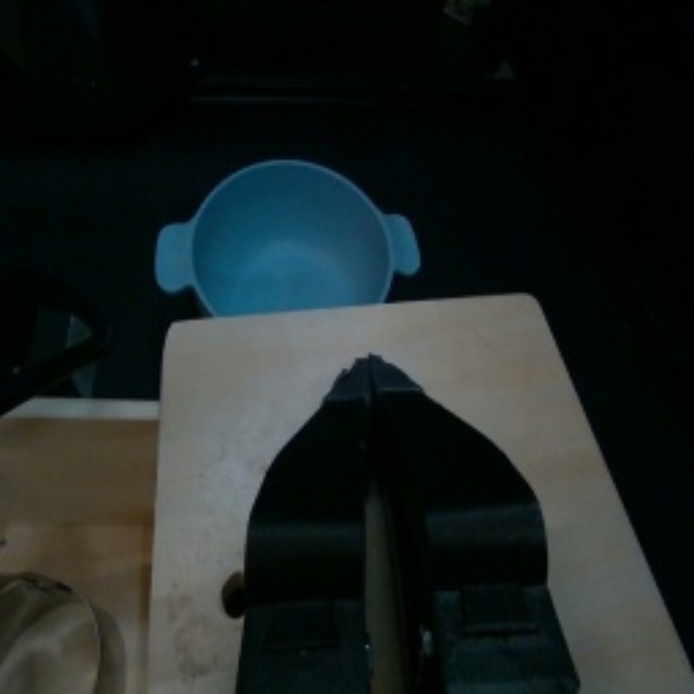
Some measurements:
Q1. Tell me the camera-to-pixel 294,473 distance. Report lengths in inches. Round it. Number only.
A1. 3

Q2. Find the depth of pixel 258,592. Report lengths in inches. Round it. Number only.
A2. 3

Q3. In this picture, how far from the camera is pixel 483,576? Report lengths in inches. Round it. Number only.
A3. 3

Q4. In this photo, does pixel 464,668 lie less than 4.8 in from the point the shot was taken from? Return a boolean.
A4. true

